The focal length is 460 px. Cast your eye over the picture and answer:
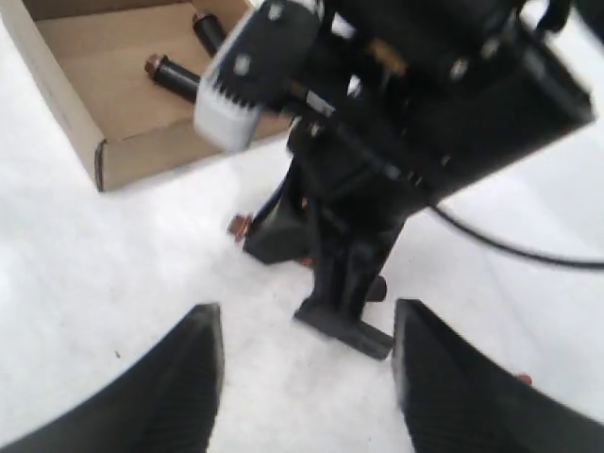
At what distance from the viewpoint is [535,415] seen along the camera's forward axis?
68mm

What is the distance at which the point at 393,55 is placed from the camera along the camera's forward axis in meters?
0.17

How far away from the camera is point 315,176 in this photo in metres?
0.21

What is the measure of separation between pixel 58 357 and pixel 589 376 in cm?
34.4

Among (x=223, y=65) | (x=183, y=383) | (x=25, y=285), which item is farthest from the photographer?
(x=25, y=285)

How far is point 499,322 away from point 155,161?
0.26m

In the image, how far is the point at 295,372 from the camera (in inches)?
10.42

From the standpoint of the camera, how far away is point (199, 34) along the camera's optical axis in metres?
0.37

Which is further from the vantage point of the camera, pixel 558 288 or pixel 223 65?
pixel 558 288

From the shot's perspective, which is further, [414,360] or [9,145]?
[9,145]

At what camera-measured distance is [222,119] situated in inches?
6.65

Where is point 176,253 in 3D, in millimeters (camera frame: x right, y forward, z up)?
(-74, 275, -28)

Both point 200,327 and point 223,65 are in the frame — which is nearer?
point 200,327

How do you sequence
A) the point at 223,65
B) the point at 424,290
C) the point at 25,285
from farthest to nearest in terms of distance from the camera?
the point at 424,290, the point at 25,285, the point at 223,65

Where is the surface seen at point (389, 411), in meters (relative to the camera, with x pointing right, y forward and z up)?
(0.050, 0.273, -0.120)

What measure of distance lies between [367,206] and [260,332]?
108 millimetres

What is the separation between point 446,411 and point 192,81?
0.30m

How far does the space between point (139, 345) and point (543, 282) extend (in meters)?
0.30

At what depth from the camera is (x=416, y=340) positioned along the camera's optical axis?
3.88 inches

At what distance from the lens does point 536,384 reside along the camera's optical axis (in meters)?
0.32

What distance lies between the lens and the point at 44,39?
0.32 m

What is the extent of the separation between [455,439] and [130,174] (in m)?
0.24

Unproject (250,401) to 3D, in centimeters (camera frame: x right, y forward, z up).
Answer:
(-2.8, 24.9, -10.4)
